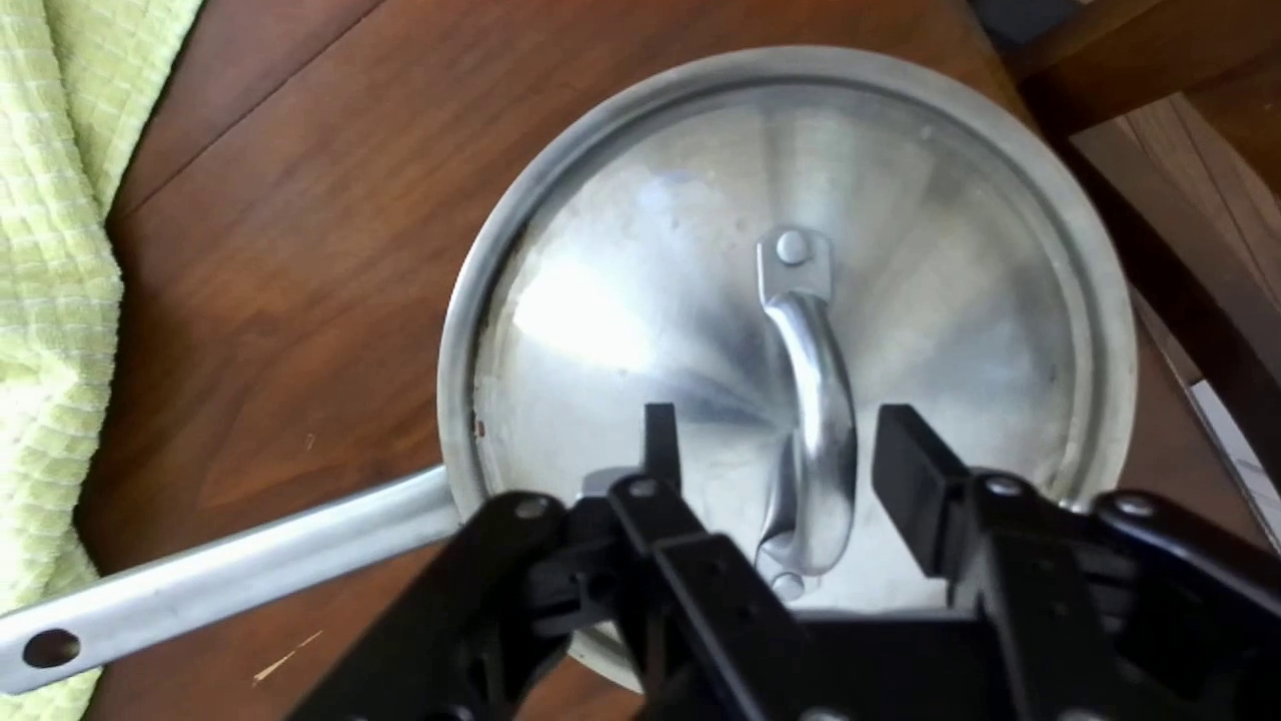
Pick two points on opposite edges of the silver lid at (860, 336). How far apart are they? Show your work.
Real size ≈ 18.0 cm
Edges: (482, 230), (1132, 413)
Size in the image = √((1132 − 482)² + (413 − 230)²) = 675 px
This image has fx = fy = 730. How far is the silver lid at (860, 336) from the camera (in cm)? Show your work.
Depth = focal length × real size / size in the image = 730 × 18.0 / 675 = 19.5 cm
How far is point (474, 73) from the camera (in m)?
0.274
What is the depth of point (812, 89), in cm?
18.9
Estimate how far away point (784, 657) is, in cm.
7.8
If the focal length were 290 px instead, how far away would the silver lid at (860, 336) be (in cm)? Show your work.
Depth = focal length × real size / size in the image = 290 × 18.0 / 675 = 7.7 cm
